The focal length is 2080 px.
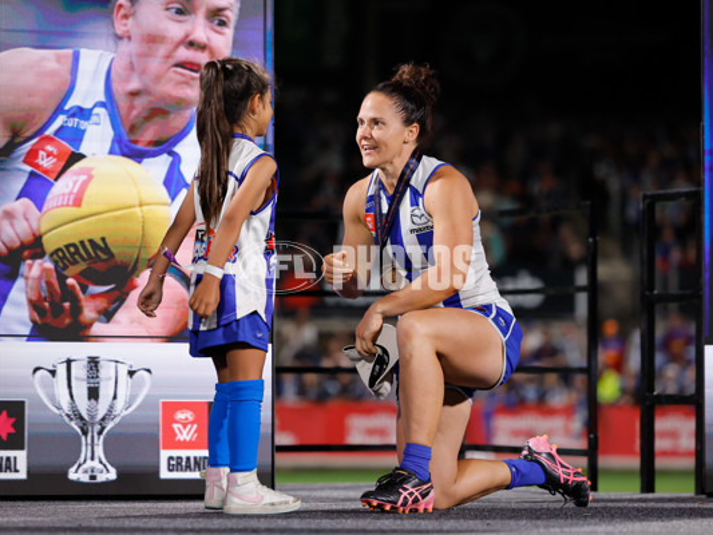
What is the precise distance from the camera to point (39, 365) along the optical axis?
8.58 meters

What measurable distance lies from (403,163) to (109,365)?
1.89 m

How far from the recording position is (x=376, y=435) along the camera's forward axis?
63.7ft

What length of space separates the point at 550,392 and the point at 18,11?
12.9 meters

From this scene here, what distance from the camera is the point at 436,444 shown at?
7.02 metres

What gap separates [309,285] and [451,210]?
332 centimetres

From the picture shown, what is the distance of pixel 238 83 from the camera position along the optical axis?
6996 millimetres

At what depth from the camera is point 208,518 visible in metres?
6.59

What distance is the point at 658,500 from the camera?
8564mm

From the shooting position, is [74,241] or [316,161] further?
[316,161]

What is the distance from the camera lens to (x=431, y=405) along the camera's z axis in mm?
6617

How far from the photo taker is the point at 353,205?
7.68 meters

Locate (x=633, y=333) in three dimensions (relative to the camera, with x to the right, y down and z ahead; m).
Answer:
(3.25, 0.78, 24.49)

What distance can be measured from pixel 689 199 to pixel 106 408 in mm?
2999

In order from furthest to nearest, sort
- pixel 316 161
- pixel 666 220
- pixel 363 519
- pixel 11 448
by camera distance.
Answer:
1. pixel 316 161
2. pixel 666 220
3. pixel 11 448
4. pixel 363 519

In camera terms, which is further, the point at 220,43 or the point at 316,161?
the point at 316,161

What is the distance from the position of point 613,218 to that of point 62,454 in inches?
808

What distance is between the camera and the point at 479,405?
1844 centimetres

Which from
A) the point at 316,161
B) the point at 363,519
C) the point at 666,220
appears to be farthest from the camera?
the point at 316,161

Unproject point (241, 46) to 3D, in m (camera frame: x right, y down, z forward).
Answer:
(-0.49, -0.94, 8.88)

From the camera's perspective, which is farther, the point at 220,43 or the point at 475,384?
the point at 220,43

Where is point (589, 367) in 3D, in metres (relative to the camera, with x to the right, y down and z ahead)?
(1.18, 0.50, 10.52)

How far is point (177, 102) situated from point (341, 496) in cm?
185
